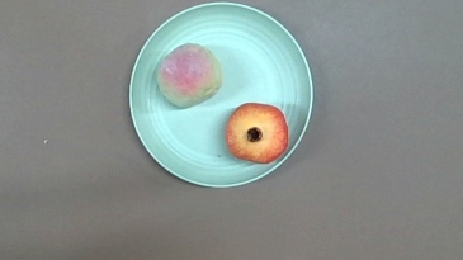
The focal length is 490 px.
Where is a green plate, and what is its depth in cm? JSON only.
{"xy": [265, 69], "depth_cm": 61.6}
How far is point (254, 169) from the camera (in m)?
0.622
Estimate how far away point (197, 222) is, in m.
0.653
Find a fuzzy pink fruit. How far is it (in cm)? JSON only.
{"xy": [189, 72], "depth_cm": 55.8}
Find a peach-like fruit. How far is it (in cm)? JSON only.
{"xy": [258, 126], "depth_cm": 55.7}
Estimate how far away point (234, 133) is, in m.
0.567
